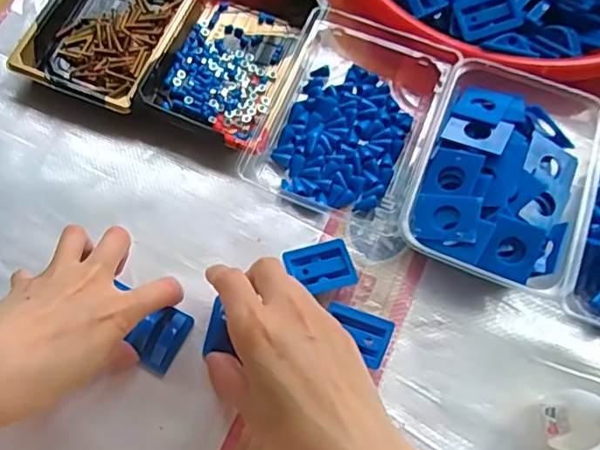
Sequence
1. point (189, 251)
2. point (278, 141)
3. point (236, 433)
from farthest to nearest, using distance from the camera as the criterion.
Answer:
point (278, 141)
point (189, 251)
point (236, 433)

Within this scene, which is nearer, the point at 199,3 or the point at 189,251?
the point at 189,251

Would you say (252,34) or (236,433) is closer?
(236,433)

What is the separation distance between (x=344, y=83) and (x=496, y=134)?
0.122 meters

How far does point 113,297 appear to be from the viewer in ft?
1.061

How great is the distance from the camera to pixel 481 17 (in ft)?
1.675

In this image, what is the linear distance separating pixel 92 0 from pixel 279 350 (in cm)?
37.4

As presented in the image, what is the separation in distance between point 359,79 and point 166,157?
17.2 cm

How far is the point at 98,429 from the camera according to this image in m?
0.347

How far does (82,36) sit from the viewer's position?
1.557 ft

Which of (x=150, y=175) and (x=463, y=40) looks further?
(x=463, y=40)

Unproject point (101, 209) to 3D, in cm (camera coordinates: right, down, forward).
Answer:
(-14.8, -1.2, 41.1)

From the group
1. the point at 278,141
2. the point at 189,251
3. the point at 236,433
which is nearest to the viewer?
the point at 236,433

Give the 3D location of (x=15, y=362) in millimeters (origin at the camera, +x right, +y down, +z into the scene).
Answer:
(-135, 66, 253)

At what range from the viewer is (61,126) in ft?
1.455

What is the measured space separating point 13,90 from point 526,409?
1.460 ft

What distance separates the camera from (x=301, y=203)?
1.458ft

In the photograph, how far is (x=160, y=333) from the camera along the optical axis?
1.235ft

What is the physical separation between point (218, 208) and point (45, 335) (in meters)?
0.187

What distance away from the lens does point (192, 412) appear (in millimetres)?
368

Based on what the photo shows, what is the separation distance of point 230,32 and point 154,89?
9.1 cm

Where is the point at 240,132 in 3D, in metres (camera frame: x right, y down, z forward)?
(-0.051, -0.073, 0.464)

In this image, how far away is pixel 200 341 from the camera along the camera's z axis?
388mm
